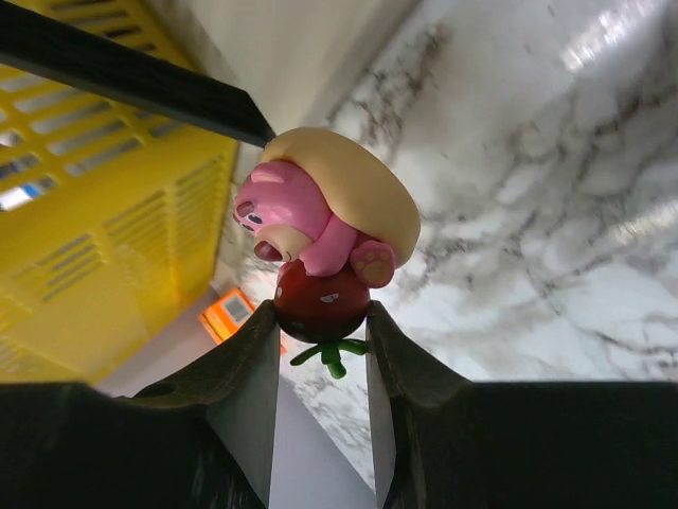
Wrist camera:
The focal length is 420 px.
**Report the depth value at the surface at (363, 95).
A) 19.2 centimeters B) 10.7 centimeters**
A)

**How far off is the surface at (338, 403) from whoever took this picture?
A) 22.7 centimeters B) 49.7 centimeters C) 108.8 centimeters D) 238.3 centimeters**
B)

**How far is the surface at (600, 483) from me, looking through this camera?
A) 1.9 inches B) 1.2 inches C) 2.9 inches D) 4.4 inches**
B)

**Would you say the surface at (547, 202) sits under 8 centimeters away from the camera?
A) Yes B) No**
B)

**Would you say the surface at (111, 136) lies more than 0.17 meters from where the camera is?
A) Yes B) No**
A)

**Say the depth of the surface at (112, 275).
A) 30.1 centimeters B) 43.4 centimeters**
A)

